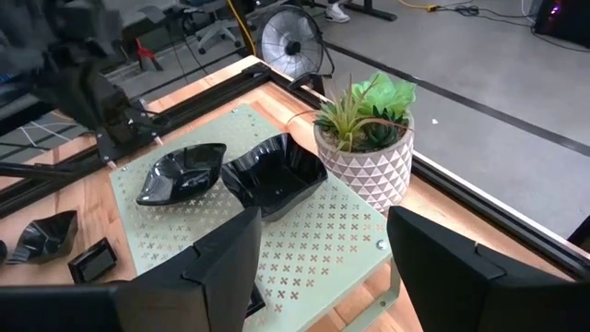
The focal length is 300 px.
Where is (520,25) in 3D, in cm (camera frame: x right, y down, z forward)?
(178.6, -114.6, 240.6)

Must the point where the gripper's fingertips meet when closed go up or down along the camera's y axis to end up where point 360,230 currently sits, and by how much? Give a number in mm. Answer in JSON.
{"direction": "down", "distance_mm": 39}

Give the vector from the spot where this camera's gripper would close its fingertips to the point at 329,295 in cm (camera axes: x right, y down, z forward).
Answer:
(1.2, 8.4, 12.7)

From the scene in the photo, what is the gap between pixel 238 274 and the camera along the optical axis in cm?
7.8

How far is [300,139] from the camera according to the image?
1.912ft

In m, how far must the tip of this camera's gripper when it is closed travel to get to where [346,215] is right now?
0.183

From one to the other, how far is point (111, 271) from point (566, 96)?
2.328m

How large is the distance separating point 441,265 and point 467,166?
1.654 meters

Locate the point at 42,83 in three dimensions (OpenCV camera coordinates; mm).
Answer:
(-275, -88, 316)

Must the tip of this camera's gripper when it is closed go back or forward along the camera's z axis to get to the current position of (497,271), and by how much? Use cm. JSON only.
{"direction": "back", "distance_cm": 4.8}

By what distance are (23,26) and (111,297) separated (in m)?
0.390

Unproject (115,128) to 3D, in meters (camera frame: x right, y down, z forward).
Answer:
(-0.386, -0.079, 0.620)

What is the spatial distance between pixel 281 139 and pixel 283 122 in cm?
31.3

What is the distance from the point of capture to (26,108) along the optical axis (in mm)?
819

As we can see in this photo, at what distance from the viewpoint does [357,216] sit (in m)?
0.283

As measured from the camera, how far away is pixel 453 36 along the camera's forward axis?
248.6cm

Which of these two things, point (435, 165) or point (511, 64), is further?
point (511, 64)

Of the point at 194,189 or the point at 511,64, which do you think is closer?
the point at 194,189

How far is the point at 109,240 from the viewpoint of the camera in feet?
1.623

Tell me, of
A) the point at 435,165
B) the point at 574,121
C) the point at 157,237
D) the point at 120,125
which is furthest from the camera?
the point at 574,121

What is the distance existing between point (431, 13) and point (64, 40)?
323.9 cm

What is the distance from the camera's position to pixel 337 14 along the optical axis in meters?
3.033

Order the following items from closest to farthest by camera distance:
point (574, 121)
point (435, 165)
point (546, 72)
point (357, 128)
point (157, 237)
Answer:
point (157, 237), point (357, 128), point (435, 165), point (574, 121), point (546, 72)

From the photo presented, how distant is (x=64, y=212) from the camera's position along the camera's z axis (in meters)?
0.515

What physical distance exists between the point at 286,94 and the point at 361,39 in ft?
7.680

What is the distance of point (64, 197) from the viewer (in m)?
0.596

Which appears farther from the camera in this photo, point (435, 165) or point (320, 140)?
point (435, 165)
